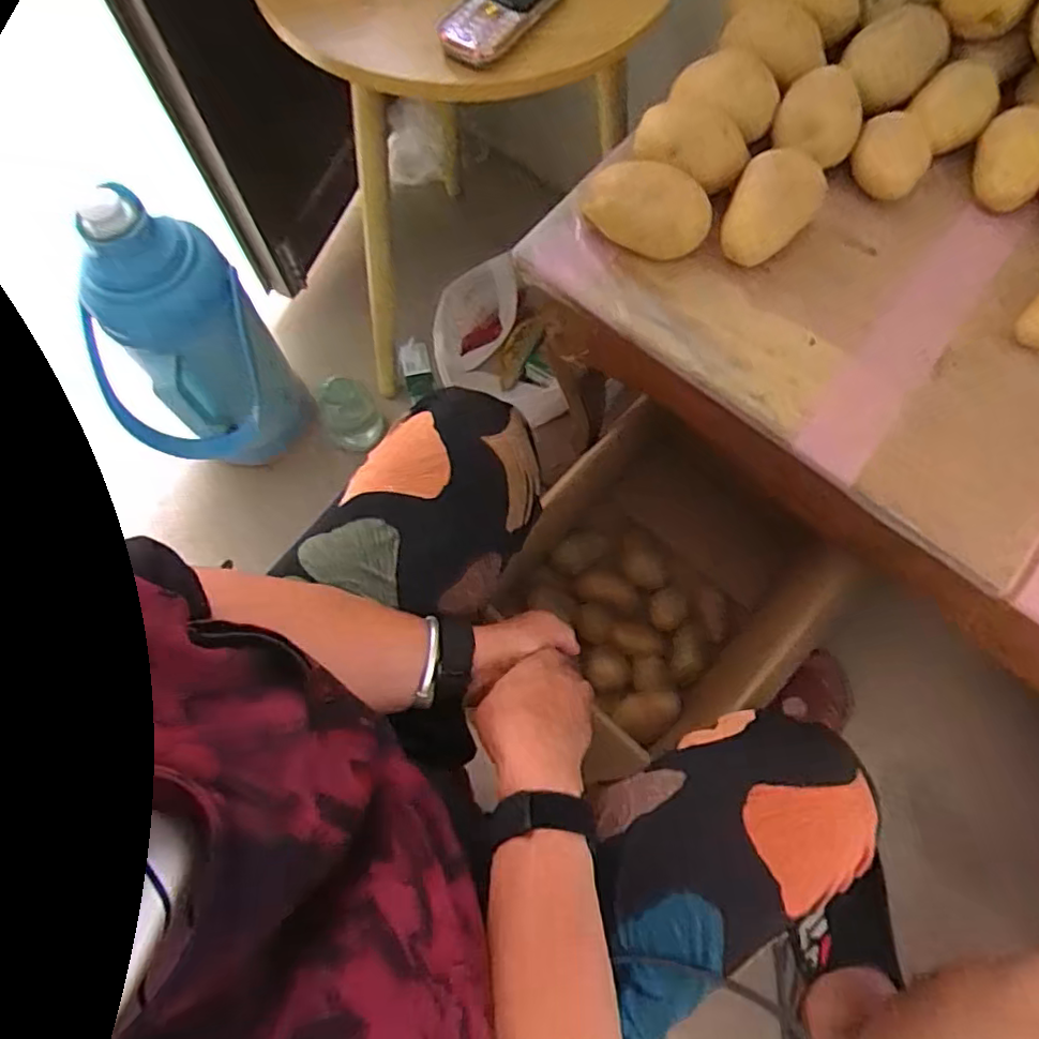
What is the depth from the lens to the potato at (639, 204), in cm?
46.2
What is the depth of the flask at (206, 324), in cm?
75.7
